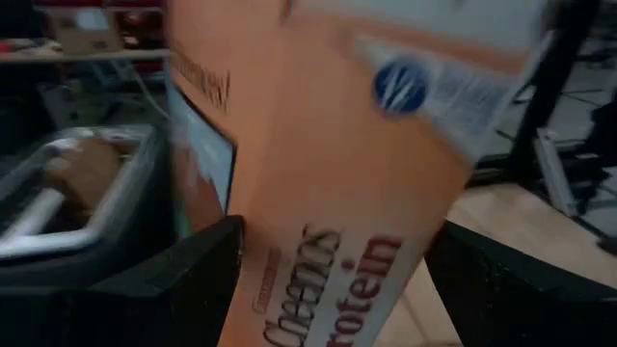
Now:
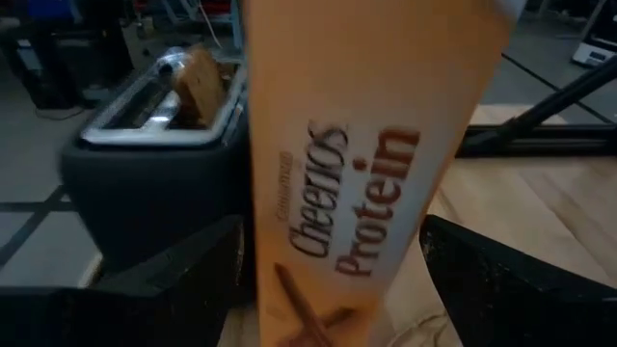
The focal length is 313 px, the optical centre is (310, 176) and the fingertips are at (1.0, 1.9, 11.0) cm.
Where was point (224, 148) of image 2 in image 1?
[109, 244]
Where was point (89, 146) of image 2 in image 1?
out of view
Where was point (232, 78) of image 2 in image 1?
[131, 156]
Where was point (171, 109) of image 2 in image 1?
[46, 210]
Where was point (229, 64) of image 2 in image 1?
[129, 141]
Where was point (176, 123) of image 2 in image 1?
[60, 221]
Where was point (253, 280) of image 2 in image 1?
out of view
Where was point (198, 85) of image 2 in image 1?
[84, 175]
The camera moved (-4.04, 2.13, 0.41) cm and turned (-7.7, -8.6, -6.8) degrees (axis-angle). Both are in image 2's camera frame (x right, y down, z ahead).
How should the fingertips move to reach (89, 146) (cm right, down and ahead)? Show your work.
Same point in image 1: out of view, so can't triangulate
Estimated depth ≈ 19.7 cm
Right of the camera ≈ -14.1 cm
Down from the camera ≈ -1.9 cm
From the fingertips = (right, down, depth) - fingertips = (-14.1, -1.9, 19.7) - (1.0, 1.9, 11.0) = (-15.1, -3.8, 8.7) cm
Would the fingertips close on that exact spot? no
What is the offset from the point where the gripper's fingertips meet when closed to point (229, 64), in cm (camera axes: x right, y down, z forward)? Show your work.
Same point in image 1: (129, 141)
Lens distortion: small
Without the rotation = (129, 141) rotated by (7.7, 8.6, 6.8) degrees = (191, 84)
Disparity in x = 191 - 229 = -38 px
Pixels from centre = 191 - 310 = -119 px
Depth = (focal length · move right - pixels from centre · move ahead) / disparity = (313 · (-4.04) - (-119) · 0.41) / (-38) = (-1264.52 - (-48.79)) / (-38) = -1215.73 / (-38) = 32.0 cm
Right of the camera = (x - centre x) · depth / focal length = (229 - 310) · 32.0 / 313 = -8.3 cm
Down from the camera = (y - centre y) · depth / focal length = (64 - 176) · 32.0 / 313 = -11.5 cm
From the fingertips = (right, down, depth) - fingertips = (-8.3, -11.5, 32.0) - (1.0, 1.9, 11.0) = (-9.3, -13.4, 21.0) cm
Would the fingertips close on that exact spot? no
